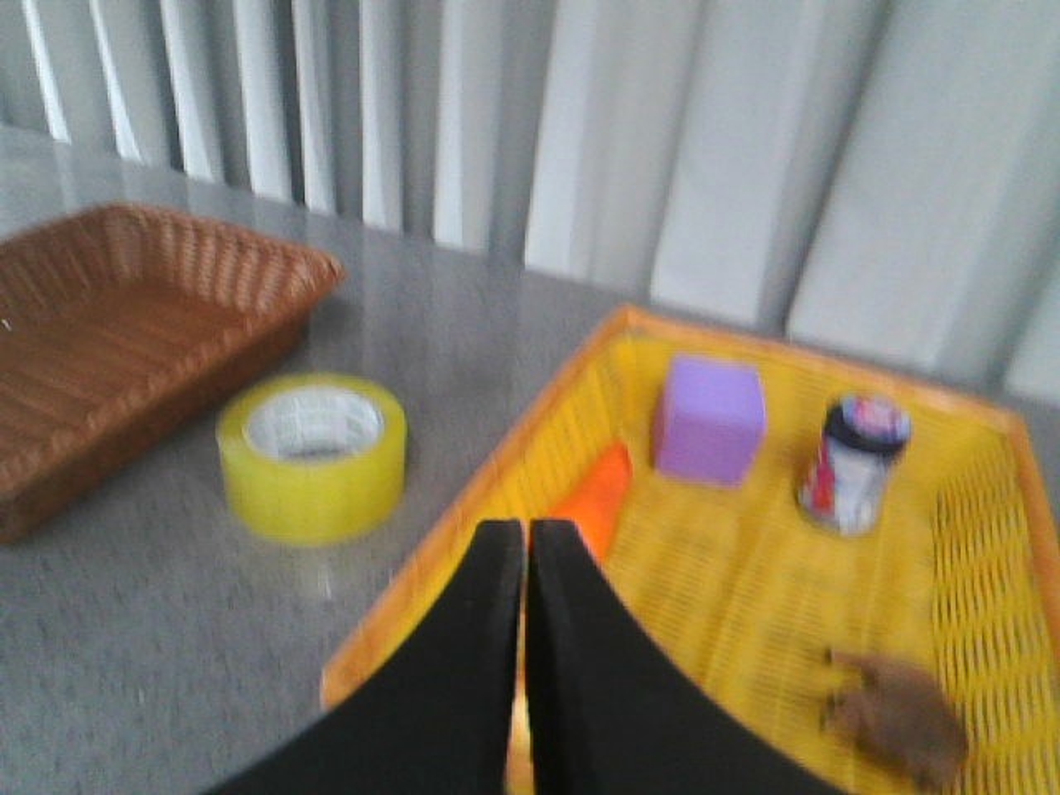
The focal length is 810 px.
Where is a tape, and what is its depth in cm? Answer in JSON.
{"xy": [310, 446], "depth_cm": 52.8}
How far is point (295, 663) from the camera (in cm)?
40.7
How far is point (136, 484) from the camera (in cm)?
49.7
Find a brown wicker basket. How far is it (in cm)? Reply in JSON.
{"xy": [141, 313], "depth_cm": 63.6}
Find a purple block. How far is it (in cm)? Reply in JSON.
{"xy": [708, 429], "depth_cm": 50.9}
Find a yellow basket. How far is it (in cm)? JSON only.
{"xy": [734, 580], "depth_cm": 47.5}
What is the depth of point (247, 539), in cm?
47.0
